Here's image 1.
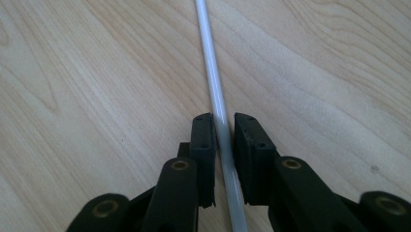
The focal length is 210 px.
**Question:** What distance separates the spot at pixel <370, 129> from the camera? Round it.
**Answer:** 11 cm

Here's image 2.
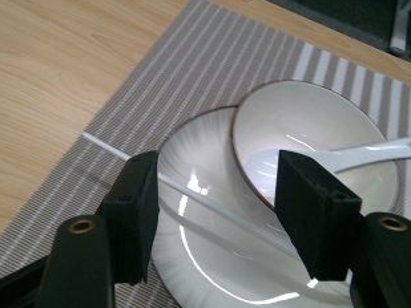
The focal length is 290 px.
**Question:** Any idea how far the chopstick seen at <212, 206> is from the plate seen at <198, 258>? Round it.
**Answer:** 4 cm

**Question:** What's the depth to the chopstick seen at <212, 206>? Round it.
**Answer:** 23 cm

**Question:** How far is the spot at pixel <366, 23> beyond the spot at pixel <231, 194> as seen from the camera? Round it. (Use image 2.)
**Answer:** 130 cm

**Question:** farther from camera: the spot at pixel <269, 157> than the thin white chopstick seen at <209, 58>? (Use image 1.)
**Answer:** No

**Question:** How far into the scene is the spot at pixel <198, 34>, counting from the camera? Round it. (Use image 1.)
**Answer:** 12 cm

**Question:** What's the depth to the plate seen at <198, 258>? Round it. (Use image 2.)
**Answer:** 21 cm

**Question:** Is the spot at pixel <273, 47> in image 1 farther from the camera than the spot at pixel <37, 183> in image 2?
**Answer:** No

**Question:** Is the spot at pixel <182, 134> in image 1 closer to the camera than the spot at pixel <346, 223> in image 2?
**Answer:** No

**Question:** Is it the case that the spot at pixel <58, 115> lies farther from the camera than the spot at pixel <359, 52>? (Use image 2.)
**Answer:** No

